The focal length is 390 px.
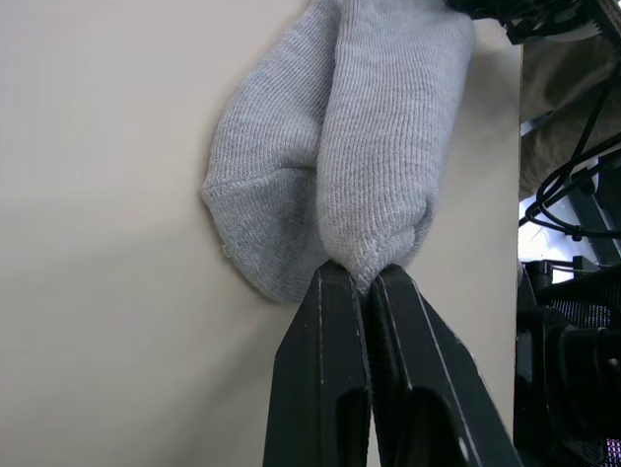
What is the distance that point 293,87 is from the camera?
0.399 feet

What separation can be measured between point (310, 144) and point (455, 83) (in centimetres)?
6.9

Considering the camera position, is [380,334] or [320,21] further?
[320,21]

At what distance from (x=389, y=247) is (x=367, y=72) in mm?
69

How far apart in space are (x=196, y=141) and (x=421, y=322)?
3.24 inches

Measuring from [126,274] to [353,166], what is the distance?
0.060 m

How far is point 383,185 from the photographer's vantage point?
89 mm

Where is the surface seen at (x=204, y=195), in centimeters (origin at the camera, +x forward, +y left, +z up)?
(10.4, 2.9, 1.0)

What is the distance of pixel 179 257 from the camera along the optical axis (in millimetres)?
100

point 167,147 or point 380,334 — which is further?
point 167,147

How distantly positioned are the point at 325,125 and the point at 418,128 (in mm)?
25

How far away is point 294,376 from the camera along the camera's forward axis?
0.201 feet

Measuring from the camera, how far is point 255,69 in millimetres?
131

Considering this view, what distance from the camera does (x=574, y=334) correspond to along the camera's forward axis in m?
0.281

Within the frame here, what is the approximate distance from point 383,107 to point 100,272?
8.6cm

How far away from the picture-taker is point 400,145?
0.099 m

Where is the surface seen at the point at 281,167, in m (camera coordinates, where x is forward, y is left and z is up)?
(0.110, 0.008, 0.019)

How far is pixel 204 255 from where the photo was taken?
104mm

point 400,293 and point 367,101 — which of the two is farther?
point 367,101

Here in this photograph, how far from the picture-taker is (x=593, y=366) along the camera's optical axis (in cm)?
26.3

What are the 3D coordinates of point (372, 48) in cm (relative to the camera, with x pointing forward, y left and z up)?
(13.2, -2.1, 6.3)
